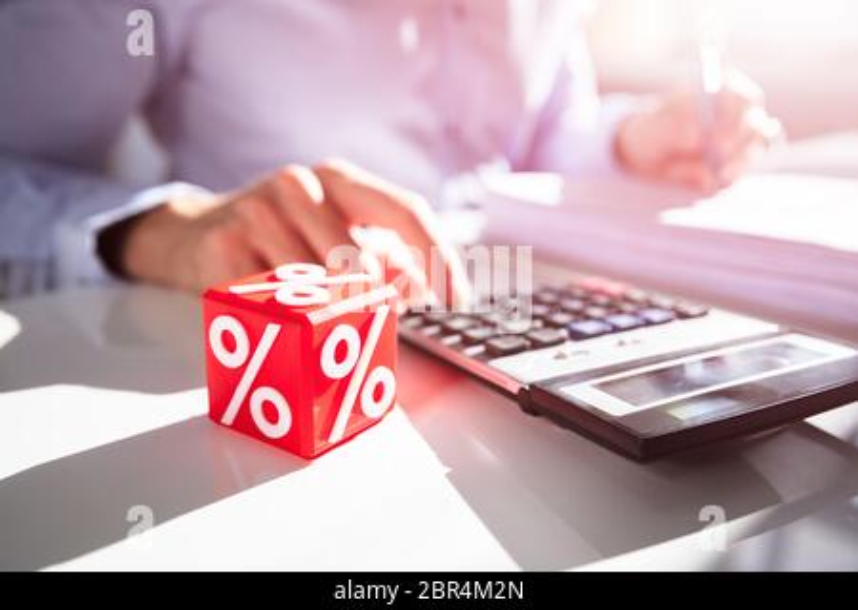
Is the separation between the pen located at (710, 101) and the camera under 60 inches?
yes
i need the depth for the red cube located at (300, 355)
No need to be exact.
17 inches
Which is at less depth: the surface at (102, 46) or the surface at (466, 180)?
the surface at (102, 46)
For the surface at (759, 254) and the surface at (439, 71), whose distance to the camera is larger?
the surface at (439, 71)
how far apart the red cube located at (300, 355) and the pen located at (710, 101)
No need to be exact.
18 inches
